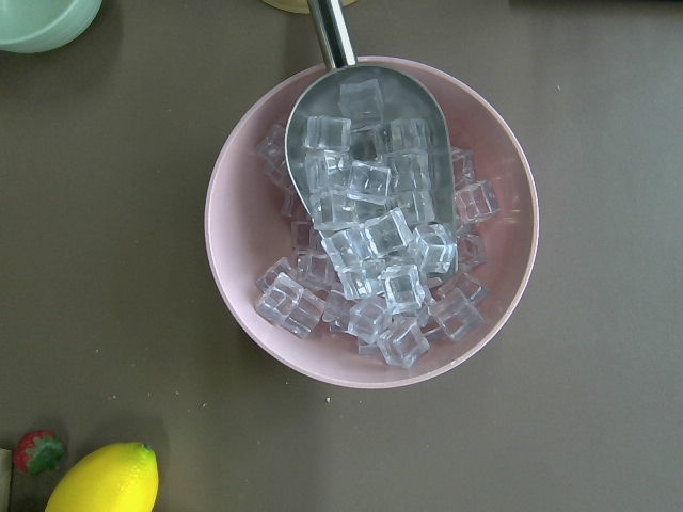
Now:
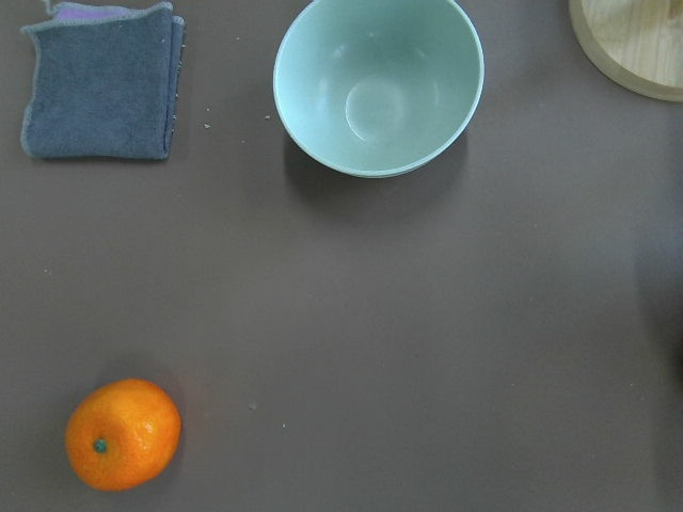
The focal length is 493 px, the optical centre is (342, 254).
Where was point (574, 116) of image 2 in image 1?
[211, 18]
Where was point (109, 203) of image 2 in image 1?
out of view
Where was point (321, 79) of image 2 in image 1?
out of view
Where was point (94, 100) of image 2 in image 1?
out of view
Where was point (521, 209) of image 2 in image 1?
[159, 95]
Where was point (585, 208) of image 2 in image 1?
[210, 97]
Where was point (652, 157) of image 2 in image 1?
[268, 58]
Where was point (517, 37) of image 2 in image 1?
out of view
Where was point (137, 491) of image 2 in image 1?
out of view
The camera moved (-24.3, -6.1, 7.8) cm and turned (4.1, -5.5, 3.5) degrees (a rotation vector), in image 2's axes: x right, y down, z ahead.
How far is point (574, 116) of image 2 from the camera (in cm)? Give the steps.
Same point in image 1: (211, 18)
Lens distortion: small
Without the rotation = (211, 18) rotated by (-4.1, 5.5, -3.5) degrees = (251, 71)
Parallax in x = 251 - 574 = -323 px
Pixels from centre = 251 - 342 = -91 px
Depth = (focal length · move right - pixels from centre · move ahead) / parallax = (493 · (-24.3) - (-91) · 7.8) / (-323) = (-11979.9 - (-709.8)) / (-323) = -11270.1 / (-323) = 34.9 cm
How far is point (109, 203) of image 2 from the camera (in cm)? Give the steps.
Same point in image 1: out of view, so can't triangulate
Estimated depth ≈ 39.6 cm
